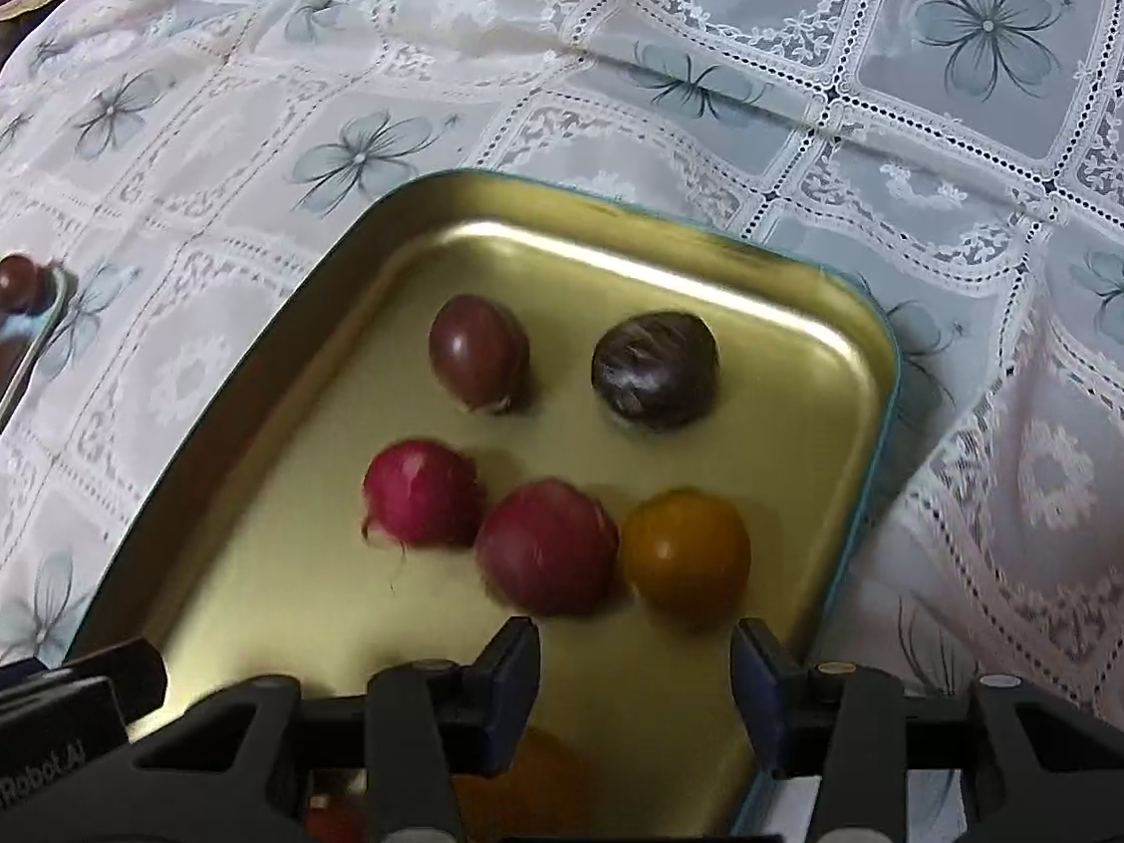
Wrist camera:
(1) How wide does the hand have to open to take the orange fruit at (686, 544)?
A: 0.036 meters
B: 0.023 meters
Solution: A
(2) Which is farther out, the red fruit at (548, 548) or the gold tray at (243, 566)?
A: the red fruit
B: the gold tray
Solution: B
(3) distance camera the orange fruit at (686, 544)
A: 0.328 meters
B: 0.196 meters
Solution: B
